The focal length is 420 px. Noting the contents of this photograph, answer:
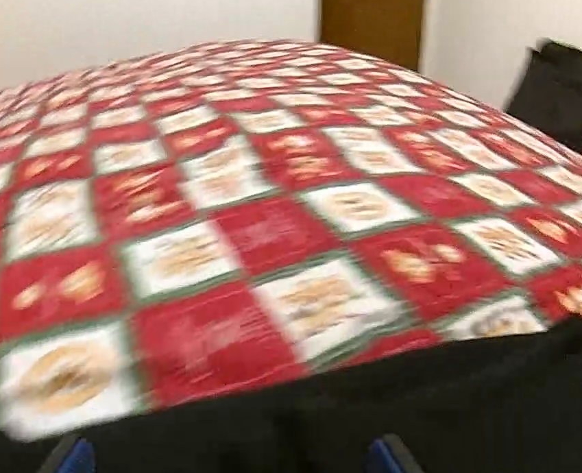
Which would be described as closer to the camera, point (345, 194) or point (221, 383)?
point (221, 383)

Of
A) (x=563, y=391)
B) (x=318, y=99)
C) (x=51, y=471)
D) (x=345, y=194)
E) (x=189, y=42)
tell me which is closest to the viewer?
(x=51, y=471)

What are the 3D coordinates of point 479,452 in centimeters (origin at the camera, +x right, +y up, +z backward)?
(9.8, -10.0, -17.3)

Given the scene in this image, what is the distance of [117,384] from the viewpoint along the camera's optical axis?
19.8 centimetres

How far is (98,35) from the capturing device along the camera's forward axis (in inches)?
69.40

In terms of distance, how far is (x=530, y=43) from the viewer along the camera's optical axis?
202.2cm

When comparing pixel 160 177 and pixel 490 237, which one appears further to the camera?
pixel 160 177

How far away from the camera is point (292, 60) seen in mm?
1057

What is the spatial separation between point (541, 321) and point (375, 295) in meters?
0.12

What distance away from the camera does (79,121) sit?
616 mm

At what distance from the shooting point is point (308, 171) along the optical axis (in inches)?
17.45

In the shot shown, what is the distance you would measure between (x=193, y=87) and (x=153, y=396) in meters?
0.72

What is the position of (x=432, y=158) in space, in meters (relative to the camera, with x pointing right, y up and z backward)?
(0.185, 0.107, -0.524)

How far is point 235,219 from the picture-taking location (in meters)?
0.36

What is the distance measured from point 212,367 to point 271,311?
0.195 ft

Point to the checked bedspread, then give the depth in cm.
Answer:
(212,245), 32.7 cm

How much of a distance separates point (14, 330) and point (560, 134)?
226.5cm

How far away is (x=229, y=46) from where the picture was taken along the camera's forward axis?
52.95 inches
